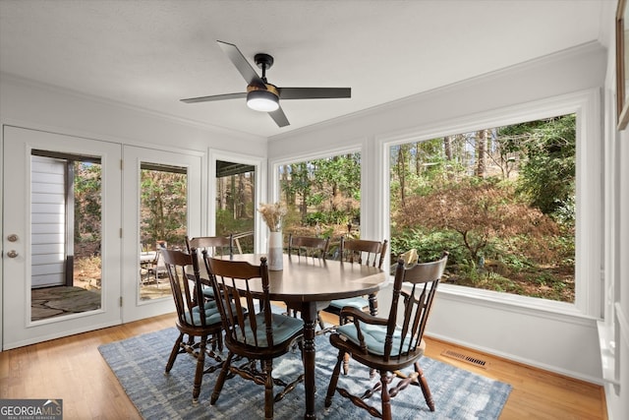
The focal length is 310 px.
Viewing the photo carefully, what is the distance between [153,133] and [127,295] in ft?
6.49

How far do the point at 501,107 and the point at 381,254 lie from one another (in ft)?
5.57

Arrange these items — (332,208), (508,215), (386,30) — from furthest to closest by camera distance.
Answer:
(332,208) → (508,215) → (386,30)

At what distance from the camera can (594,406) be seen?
2.08m

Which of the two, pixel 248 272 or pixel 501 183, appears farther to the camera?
pixel 501 183

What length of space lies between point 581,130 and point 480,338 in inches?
76.4

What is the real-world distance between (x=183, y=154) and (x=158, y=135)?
37cm

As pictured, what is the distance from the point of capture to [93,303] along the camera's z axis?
11.3 ft

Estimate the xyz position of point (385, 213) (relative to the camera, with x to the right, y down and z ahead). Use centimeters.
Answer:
(85, 5, 372)

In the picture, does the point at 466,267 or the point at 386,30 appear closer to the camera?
the point at 386,30

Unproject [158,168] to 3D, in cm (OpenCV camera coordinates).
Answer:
(-196, -52, 393)

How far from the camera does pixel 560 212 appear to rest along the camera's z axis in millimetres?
2674

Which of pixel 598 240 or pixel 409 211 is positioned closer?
pixel 598 240

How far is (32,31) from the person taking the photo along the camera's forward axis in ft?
7.18

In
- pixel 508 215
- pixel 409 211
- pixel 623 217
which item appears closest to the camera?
pixel 623 217

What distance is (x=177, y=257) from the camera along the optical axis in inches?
84.0

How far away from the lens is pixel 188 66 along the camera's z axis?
2.68m

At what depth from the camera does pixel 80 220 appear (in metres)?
3.36

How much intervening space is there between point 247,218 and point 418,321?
12.0 ft

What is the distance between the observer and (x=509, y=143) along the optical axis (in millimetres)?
2998

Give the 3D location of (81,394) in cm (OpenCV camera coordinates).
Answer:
(-162, 128, 217)

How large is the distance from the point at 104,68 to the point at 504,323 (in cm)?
416

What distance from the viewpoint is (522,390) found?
227cm
